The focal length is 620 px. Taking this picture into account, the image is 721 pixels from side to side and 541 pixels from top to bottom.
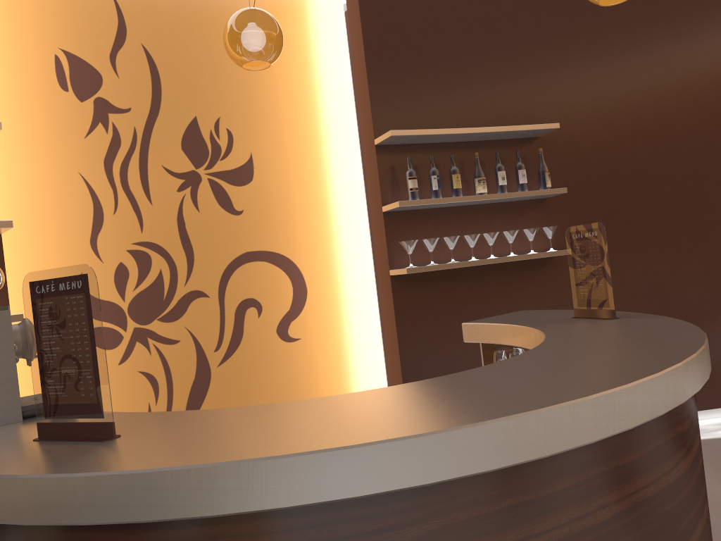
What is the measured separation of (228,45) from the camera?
3.03 metres

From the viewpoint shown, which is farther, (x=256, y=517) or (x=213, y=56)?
(x=213, y=56)

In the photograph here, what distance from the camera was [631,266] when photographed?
462 cm

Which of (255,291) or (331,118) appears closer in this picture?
(255,291)

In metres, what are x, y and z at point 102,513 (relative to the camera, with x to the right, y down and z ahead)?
(-0.49, 0.46, 1.18)

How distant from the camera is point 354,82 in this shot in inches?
224

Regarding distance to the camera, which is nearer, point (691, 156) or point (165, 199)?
point (165, 199)

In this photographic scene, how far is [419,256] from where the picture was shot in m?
4.21

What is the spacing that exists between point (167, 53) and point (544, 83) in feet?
8.73

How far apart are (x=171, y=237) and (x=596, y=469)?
3.36 m

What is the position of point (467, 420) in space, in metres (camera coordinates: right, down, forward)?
(0.22, 0.30, 1.25)

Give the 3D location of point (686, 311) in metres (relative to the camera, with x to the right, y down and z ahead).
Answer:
(2.43, 0.31, 4.66)

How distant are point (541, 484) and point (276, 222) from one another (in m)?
3.47

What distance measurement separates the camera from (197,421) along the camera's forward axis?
154cm

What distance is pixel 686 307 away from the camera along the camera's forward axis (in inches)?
183

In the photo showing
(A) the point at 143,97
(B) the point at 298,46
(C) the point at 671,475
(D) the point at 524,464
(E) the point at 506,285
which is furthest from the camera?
(B) the point at 298,46

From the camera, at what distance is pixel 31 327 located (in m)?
1.55

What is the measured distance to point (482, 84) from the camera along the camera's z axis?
14.5ft

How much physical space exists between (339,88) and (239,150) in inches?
39.8

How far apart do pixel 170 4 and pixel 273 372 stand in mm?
2643

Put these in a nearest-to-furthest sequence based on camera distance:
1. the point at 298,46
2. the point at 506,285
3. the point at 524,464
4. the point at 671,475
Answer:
the point at 524,464, the point at 671,475, the point at 506,285, the point at 298,46

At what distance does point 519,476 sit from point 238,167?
3.55 m

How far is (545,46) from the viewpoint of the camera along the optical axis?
4.54 metres
